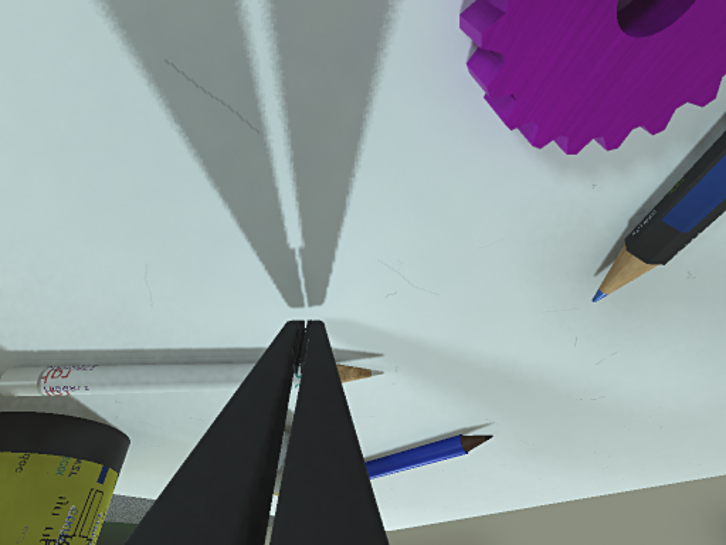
Could you work out the distance between the surface at [563, 337] and the pen at [141, 378] in centimeters? Digits only. 14.9
Which is closer to where the photo was taken from, the pen at [141, 378] or the surface at [263, 105]? surface at [263, 105]
Need the closer of the surface at [138, 460] and the surface at [450, 501] to the camera. surface at [138, 460]
how far away is the surface at [563, 337] from the camera in this shot
I need it in centimeters. Digits only. 12.9
Measure the straight-line distance from the surface at [251, 195] to the surface at [450, 501]. I need it in centimeters. Digits only. 42.4
Tell me the distance between the camera and the surface at [251, 195]. I need it in centimeters. Digits only. 7.3
